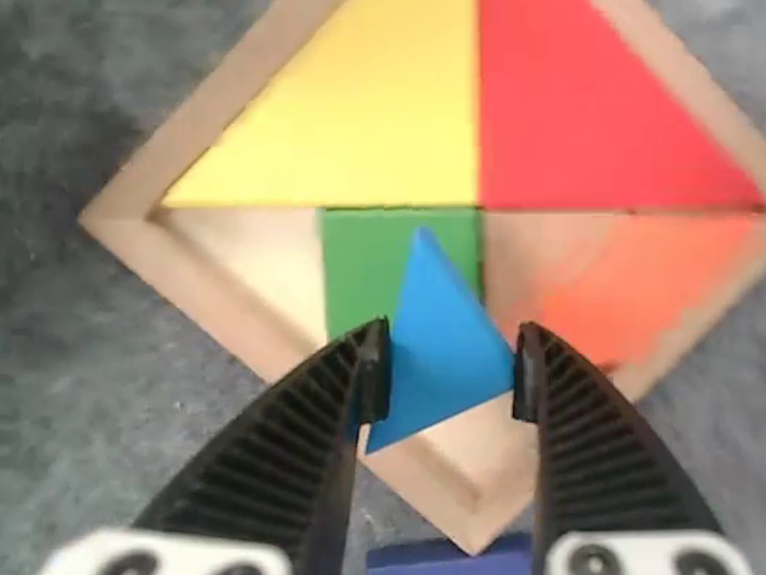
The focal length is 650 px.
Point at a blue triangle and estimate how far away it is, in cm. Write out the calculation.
Location: (450, 354)
Endpoints: (392, 339), (511, 363)
Apparent span = sqrt((511 - 392)^2 + (363 - 339)^2) = 121 px
True span ≈ 2.3 cm
Depth = focal length * true span / apparent span = 650 * 2.3 / 121 = 12.4 cm
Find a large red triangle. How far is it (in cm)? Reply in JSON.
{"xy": [585, 131], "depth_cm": 14.7}
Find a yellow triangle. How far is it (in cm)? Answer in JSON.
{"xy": [368, 120], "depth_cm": 14.3}
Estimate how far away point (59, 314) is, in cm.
15.2
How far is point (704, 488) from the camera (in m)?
0.177
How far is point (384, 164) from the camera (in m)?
0.144
